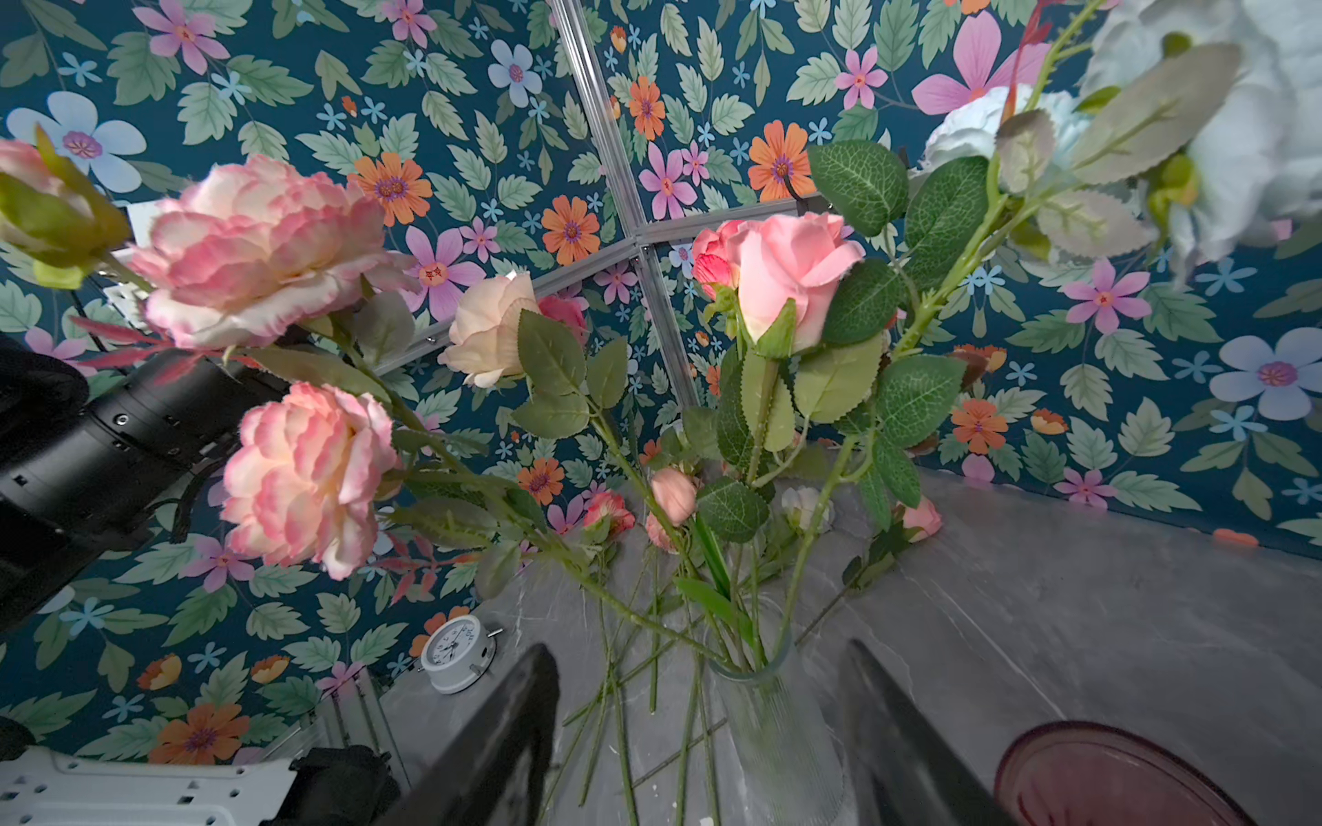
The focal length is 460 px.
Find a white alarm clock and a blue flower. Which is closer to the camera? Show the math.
White alarm clock: at (456, 658), depth: about 62.4 cm
Blue flower: at (1195, 368), depth: about 46.1 cm
Compare the depths: 46.1 < 62.4
Closer: blue flower
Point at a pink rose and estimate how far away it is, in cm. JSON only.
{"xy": [314, 457], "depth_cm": 15.9}
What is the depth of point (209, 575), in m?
0.586
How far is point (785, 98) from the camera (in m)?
0.608
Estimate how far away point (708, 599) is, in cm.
34.0
